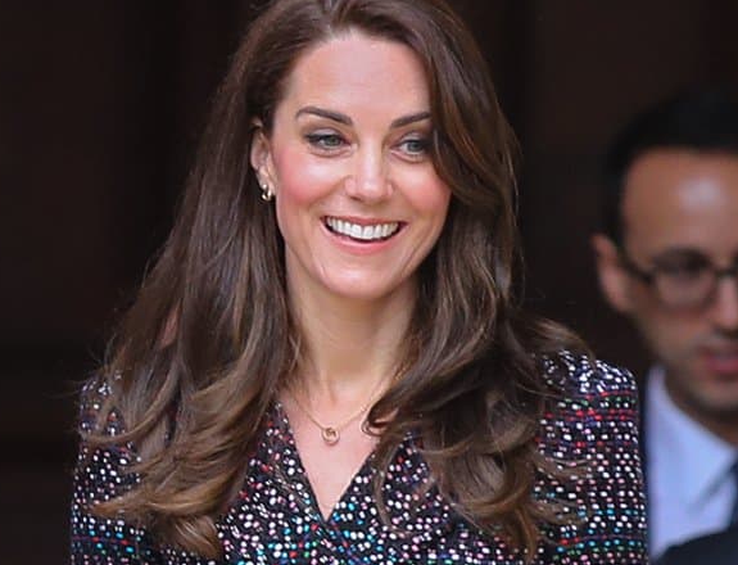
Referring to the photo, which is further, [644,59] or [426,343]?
[644,59]

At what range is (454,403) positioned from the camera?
5598 mm

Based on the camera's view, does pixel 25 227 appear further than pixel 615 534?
Yes

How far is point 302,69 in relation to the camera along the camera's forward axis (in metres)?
5.55

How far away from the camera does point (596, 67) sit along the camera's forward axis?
463 inches

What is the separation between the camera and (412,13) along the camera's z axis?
5481 mm

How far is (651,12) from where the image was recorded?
38.2 ft

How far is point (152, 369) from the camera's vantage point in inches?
226

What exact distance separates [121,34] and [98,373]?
607 centimetres

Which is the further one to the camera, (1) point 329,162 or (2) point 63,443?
(2) point 63,443

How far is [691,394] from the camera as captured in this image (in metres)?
9.34

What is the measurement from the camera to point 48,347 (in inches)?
483

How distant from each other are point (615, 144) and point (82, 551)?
14.4ft

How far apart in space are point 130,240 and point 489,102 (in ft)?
22.1

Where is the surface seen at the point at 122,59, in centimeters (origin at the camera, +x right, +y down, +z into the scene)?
(-57, -51, 1195)

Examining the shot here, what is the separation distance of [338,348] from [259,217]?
19 centimetres

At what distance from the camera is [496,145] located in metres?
5.52

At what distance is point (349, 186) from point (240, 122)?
350mm

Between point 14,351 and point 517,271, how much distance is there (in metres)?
6.60

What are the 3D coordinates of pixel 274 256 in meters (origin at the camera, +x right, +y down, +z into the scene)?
(-0.11, -0.03, 5.78)

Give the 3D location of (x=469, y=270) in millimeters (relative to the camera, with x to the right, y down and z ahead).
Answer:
(109, -13, 5657)
